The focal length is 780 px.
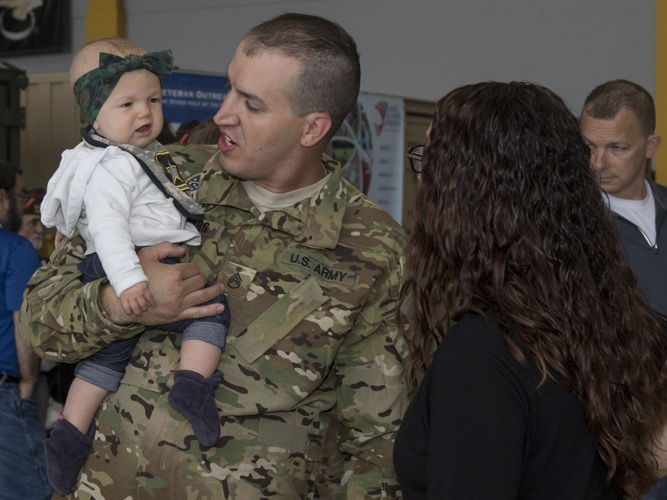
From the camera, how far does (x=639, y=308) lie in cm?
142

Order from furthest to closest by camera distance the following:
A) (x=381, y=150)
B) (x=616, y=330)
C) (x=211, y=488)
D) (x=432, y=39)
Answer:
(x=432, y=39), (x=381, y=150), (x=211, y=488), (x=616, y=330)

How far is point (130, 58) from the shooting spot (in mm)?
1963

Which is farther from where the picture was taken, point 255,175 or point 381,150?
point 381,150

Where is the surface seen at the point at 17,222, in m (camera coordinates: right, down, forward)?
(-1.69, -0.15, 4.17)

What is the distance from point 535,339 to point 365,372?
0.71 metres

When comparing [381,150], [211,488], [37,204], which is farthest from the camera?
[381,150]

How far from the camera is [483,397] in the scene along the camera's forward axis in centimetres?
119

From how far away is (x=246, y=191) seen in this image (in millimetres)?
2040

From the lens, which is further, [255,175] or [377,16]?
[377,16]

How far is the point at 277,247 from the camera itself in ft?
6.38

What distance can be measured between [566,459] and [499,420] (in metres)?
0.17

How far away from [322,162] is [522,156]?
0.94m

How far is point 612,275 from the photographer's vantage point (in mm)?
1372

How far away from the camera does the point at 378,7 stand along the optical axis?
9267 mm

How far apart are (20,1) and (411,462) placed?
447 inches

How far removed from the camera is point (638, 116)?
3.34m

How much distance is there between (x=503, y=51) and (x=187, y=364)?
763 cm

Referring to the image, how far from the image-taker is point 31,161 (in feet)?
19.9

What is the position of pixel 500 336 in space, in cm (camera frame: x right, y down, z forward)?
(26, 14, 124)

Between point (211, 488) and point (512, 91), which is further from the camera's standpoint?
point (211, 488)

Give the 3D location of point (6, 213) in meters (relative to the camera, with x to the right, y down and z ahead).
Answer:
(-1.72, -0.19, 4.11)

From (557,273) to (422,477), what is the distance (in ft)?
1.36
